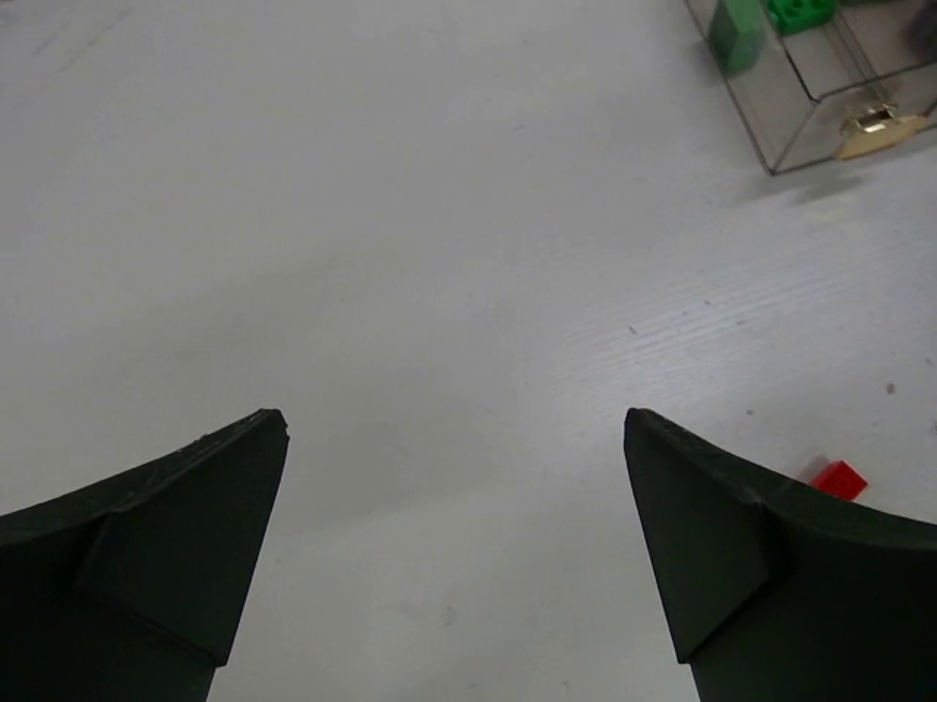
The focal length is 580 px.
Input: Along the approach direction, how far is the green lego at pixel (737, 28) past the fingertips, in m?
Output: 0.266 metres
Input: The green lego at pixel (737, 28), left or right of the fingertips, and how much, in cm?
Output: 15.7 centimetres right
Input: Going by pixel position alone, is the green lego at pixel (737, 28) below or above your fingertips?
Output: above
